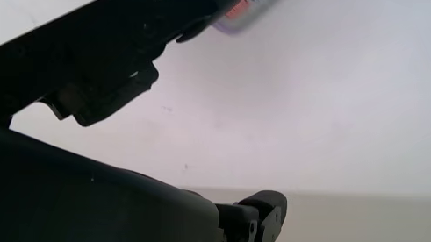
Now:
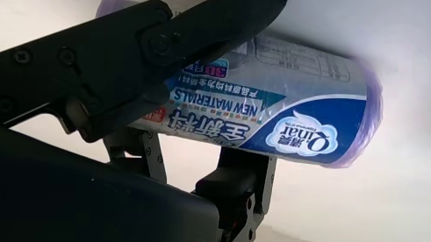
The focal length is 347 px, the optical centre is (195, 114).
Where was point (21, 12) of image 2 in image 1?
out of view
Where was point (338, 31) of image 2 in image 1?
out of view
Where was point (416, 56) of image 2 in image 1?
out of view
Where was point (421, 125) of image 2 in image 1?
out of view
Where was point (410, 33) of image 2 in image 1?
out of view
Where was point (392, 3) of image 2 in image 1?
out of view
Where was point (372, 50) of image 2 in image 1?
out of view
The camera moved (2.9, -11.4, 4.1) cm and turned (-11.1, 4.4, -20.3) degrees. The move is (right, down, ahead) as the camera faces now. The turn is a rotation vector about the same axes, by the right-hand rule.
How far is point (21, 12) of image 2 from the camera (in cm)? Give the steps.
In image 1: out of view, so can't triangulate
Depth by eye ~ 19.1 cm
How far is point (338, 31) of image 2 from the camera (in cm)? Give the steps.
In image 1: out of view, so can't triangulate
Depth by eye ~ 14.0 cm
